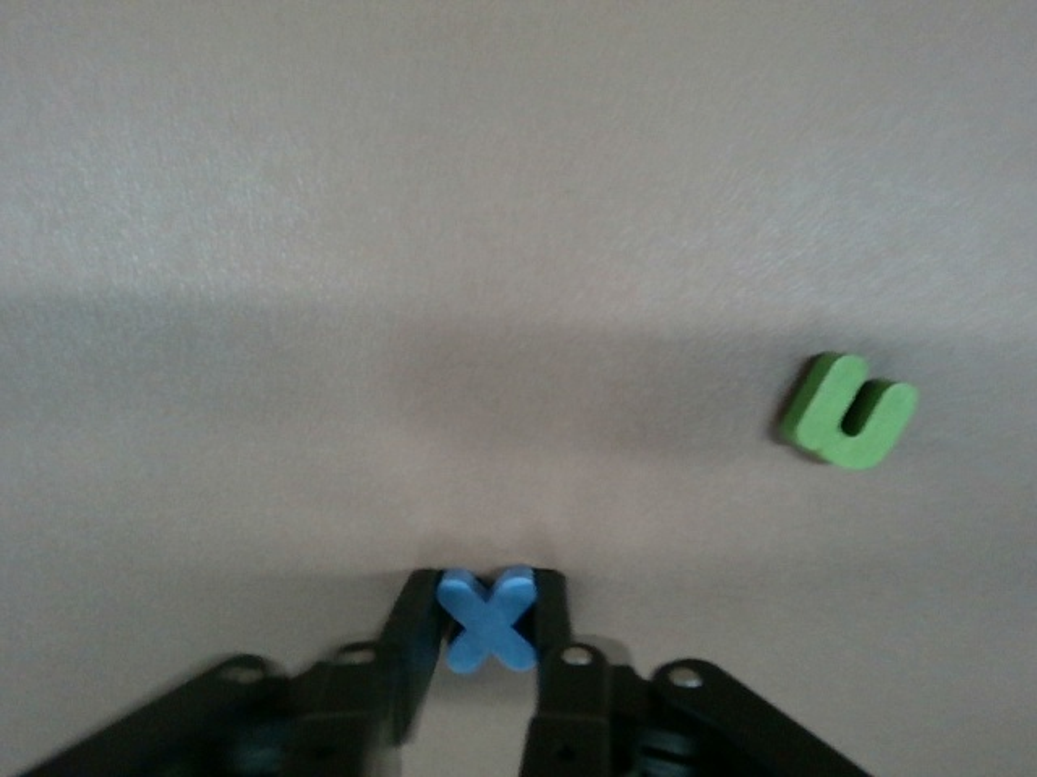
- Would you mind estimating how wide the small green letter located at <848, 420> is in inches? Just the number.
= 1.0
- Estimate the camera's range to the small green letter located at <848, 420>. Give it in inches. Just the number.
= 5.9
